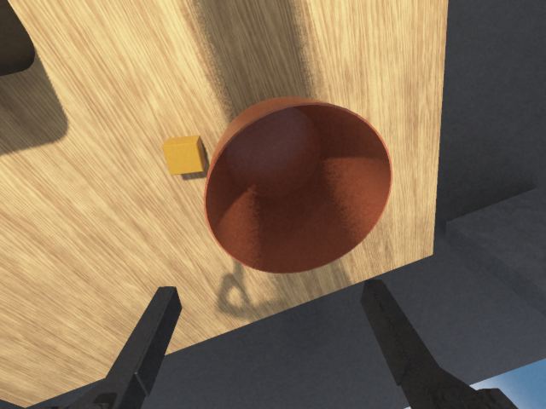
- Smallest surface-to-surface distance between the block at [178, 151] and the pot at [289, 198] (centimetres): 1.6
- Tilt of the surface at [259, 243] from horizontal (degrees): 87
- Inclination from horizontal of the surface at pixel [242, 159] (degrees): 0
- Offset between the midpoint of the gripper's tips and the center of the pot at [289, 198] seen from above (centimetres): 3.7
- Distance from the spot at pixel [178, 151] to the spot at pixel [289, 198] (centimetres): 14.1
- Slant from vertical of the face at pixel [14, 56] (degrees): 0
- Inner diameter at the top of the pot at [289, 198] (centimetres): 13.9
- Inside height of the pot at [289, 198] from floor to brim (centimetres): 11.8
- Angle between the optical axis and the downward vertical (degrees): 32
